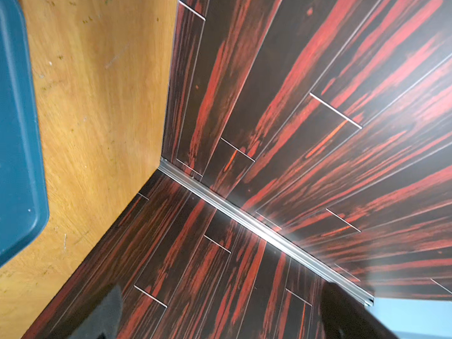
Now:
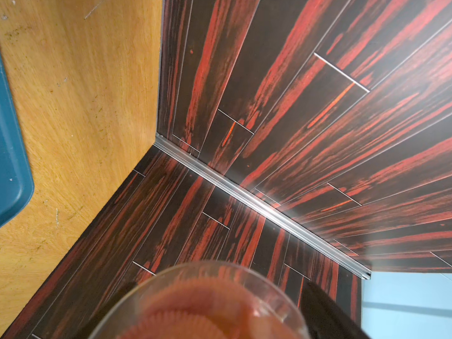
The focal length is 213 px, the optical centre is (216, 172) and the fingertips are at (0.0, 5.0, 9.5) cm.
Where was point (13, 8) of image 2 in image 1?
[49, 67]
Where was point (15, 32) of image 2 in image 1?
[48, 86]
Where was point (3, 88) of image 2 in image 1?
[34, 133]
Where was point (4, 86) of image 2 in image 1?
[35, 131]
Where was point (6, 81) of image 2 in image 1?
[38, 127]
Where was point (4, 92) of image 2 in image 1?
[34, 136]
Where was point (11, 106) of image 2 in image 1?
[38, 147]
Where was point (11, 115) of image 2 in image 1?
[37, 154]
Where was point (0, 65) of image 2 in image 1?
[35, 115]
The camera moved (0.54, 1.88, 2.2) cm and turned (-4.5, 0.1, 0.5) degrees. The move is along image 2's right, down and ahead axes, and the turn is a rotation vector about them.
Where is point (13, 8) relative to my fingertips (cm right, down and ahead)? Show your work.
Same point in image 1: (49, 67)
Lens distortion: small
Corrected for the turn = (49, 67) rotated by (4.5, -0.1, -0.5) degrees = (40, 47)
Shift in y = 47 − 8 = 39 px
Pixels from centre = 47 − 172 = -125 px
Depth = (focal length × move down − pixels from centre × move ahead) / shift = (213 × 1.88 − (-125) × 2.2) / 39 = (400.44 − (-275)) / 39 = 675.44 / 39 = 17.3 cm
Right of the camera ≈ -16.5 cm
Down from the camera ≈ -12.5 cm
From the fingertips = (right, down, depth) − fingertips = (-16.5, -12.5, 17.3) − (0.0, 5.0, 9.5) = (-16.5, -17.5, 7.8) cm
Between the fingers? no
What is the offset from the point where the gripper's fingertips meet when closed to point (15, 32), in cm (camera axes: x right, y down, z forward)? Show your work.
Same point in image 1: (48, 86)
Lens distortion: small
Corrected for the turn = (48, 86) rotated by (4.5, -0.1, -0.5) degrees = (41, 67)
Shift in y = 67 − 32 = 35 px
Pixels from centre = 67 − 172 = -105 px
Depth = (focal length × move down − pixels from centre × move ahead) / shift = (213 × 1.88 − (-105) × 2.2) / 35 = (400.44 − (-231)) / 35 = 631.44 / 35 = 18.0 cm
Right of the camera ≈ -17.0 cm
Down from the camera ≈ -11.1 cm
From the fingertips = (right, down, depth) − fingertips = (-17.0, -11.1, 18.0) − (0.0, 5.0, 9.5) = (-17.0, -16.1, 8.5) cm
Between the fingers? no
